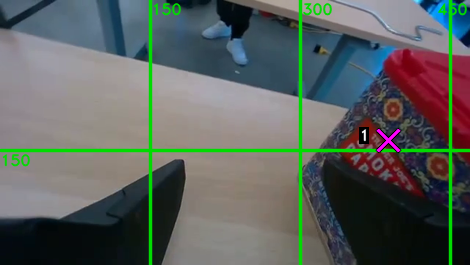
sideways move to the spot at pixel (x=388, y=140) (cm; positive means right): 4
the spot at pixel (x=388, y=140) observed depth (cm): 8
